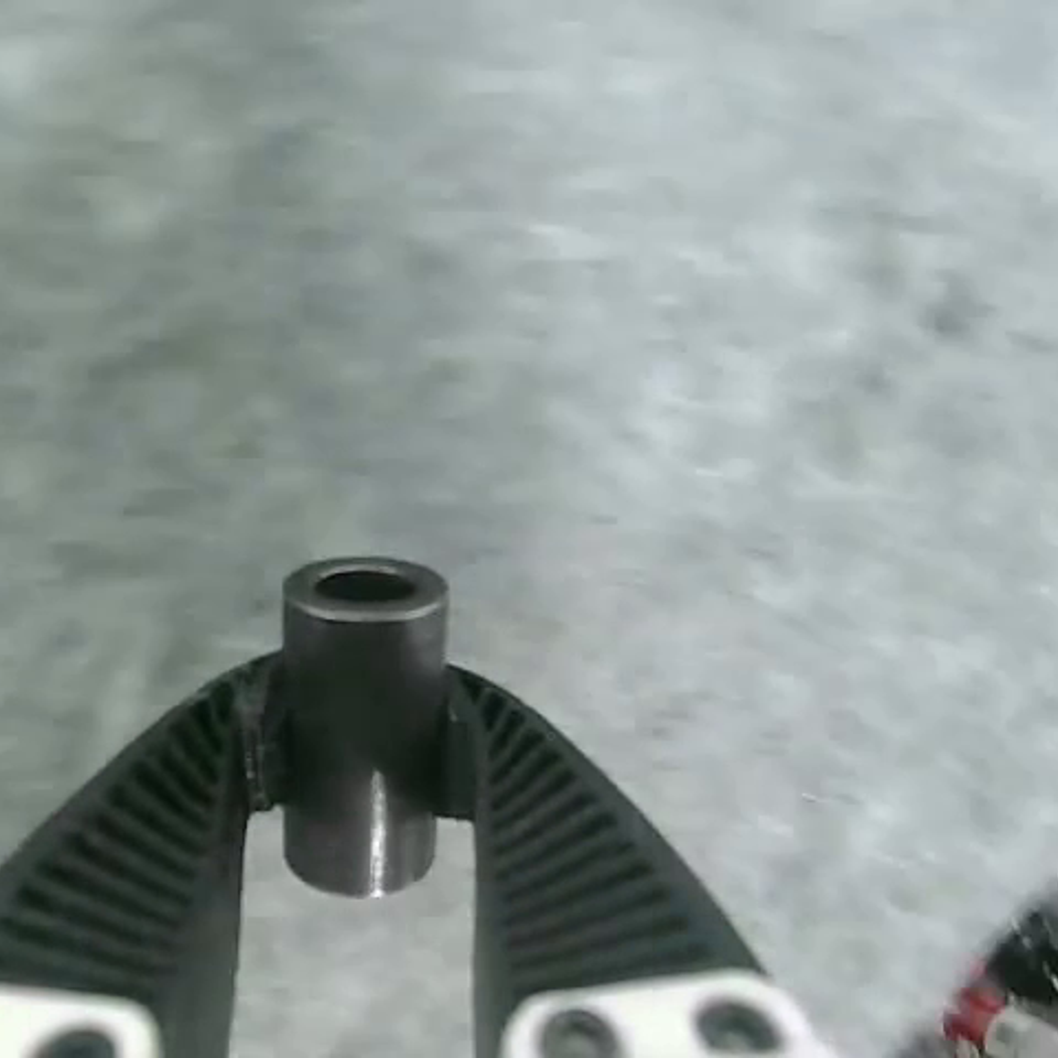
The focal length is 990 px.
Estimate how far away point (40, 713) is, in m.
0.137
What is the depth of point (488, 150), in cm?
15.6
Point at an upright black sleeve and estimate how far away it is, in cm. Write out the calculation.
Pixel: (364, 662)
Endpoints: (362, 558), (362, 895)
Span in the image = 895 - 558 = 337 px
Actual span ~ 4.1 cm
Distance = focal length * actual span / span in the image = 990 * 4.1 / 337 = 12.0 cm
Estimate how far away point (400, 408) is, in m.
0.152
